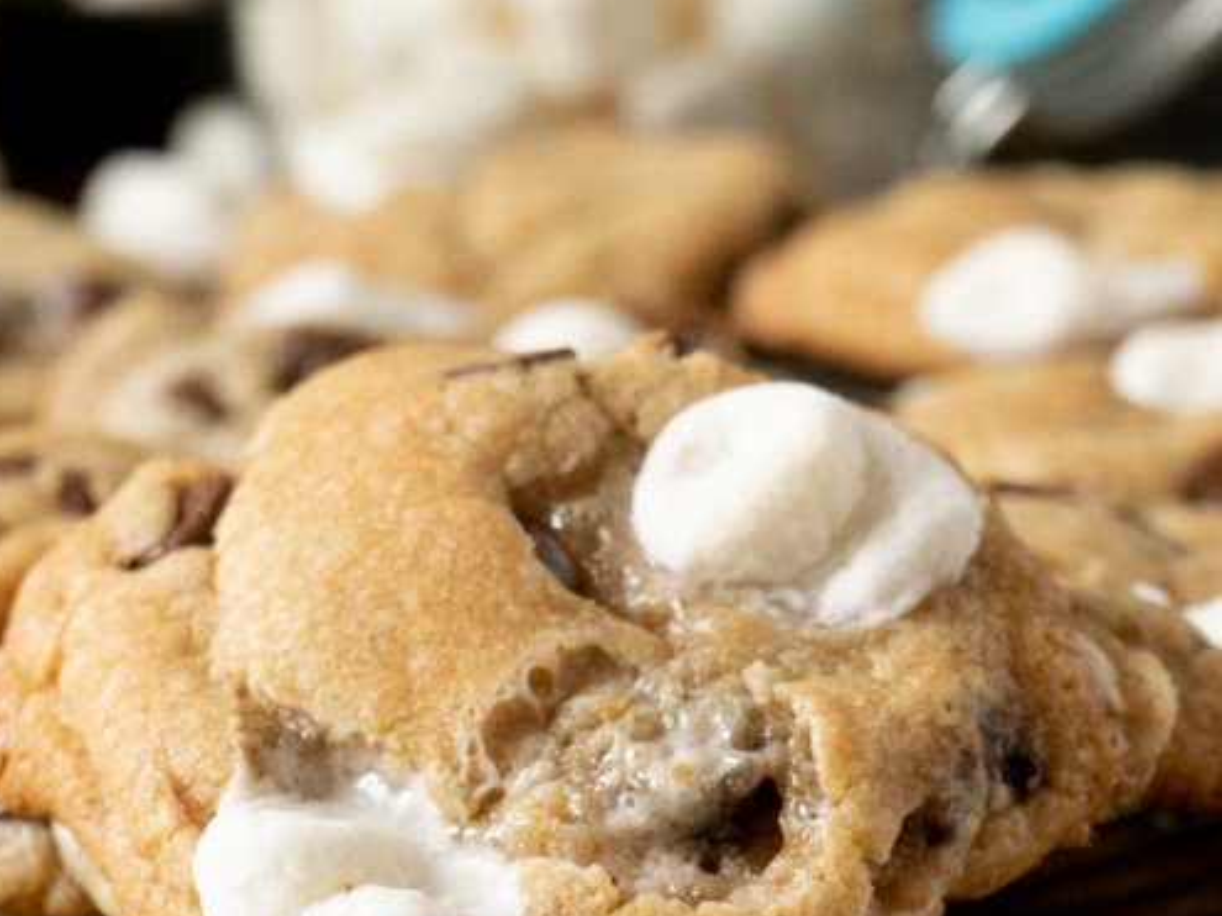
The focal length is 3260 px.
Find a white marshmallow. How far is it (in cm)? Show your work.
Position in the image: (803, 504)
Endpoints: (643, 467), (978, 541)
Size in the image = sqrt((978 - 643)^2 + (541 - 467)^2) = 343 px
Actual size: about 2.1 cm
Depth = focal length * actual size / size in the image = 3260 * 2.1 / 343 = 20.0 cm
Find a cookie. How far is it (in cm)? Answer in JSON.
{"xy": [554, 722], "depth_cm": 19.5}
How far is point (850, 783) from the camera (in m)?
0.191
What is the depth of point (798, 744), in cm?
19.3
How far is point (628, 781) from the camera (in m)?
0.193
